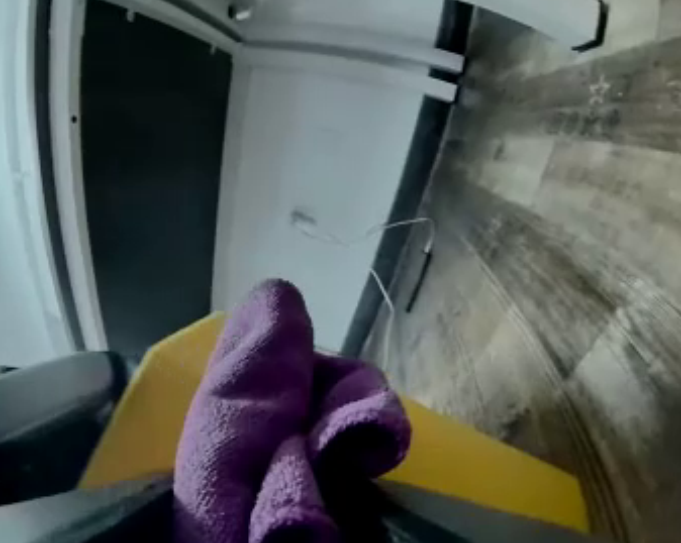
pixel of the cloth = (259,449)
